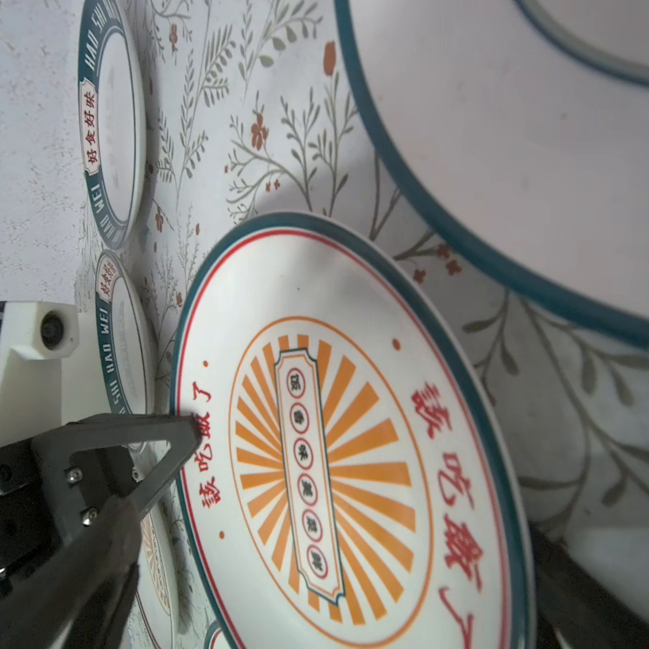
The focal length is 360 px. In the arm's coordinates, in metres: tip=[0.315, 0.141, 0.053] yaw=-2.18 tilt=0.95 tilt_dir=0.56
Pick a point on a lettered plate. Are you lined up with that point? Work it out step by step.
Lettered plate: at (348, 483)
Where the gripper would land if lowered vertically: (387, 479)
Error right in the picture ≈ -0.018 m
Error up in the picture ≈ -0.010 m
Picture right, in the arm's axes = (cos(yaw), sin(yaw)) = (cos(-2.18), sin(-2.18)) = (-0.572, -0.820)
Picture up, in the arm's axes = (-sin(yaw), cos(yaw)) = (0.820, -0.572)
Move = error right × picture right + error up × picture up = -0.018 × (-0.572, -0.820) + (-0.010) × (0.820, -0.572) = (0.002, 0.020) m
Goal = tip + move = (0.315, 0.141) + (0.002, 0.020) = (0.317, 0.161) m
Length of the move = √(0.002² + 0.020²) = 0.02010 m
Lined up (within 0.02 m)? 0.02010 ≥ 0.02, so no
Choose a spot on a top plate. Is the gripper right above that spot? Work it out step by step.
Top plate: at (636, 204)
Where the gripper would land if lowered vertically: (387, 479)
Error right in the picture ≈ 0.052 m
Error up in the picture ≈ 0.072 m
Picture right, in the arm's axes = (cos(yaw), sin(yaw)) = (cos(-2.18), sin(-2.18)) = (-0.572, -0.820)
Picture up, in the arm's axes = (-sin(yaw), cos(yaw)) = (0.820, -0.572)
Move = error right × picture right + error up × picture up = 0.052 × (-0.572, -0.820) + 0.072 × (0.820, -0.572) = (0.029, -0.084) m
Goal = tip + move = (0.315, 0.141) + (0.029, -0.084) = (0.344, 0.057) m
Length of the move = √(0.029² + (-0.084)²) = 0.089 m
Lined up (within 0.02 m)? 0.089 ≥ 0.02, so no
